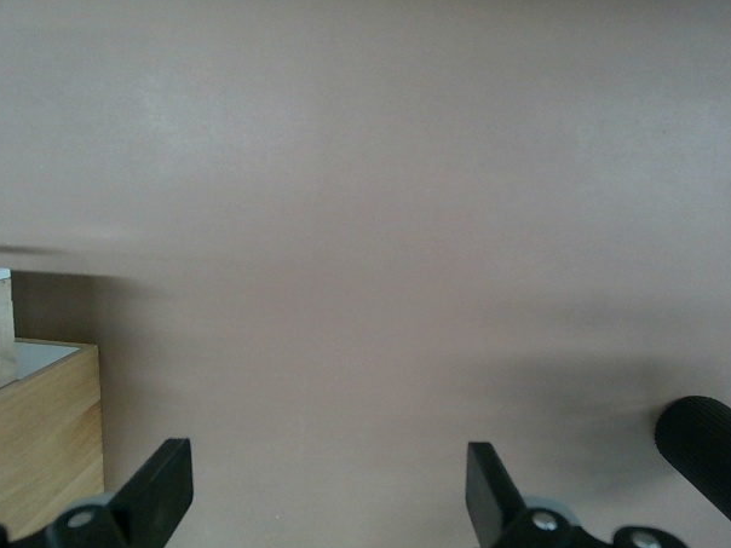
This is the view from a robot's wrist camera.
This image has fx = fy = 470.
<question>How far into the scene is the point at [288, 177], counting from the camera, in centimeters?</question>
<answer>It's roughly 54.3 centimeters from the lens.</answer>
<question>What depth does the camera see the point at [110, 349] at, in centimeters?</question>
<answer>Looks like 59.3 centimeters.</answer>
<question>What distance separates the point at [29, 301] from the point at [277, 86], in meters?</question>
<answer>About 0.412 meters apart.</answer>
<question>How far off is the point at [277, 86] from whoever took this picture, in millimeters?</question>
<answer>The camera is 525 millimeters from the point at [277, 86].</answer>
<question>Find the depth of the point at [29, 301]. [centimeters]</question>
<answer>I'd say 58.5 centimeters.</answer>
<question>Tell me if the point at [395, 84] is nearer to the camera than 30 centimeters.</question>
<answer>No.</answer>
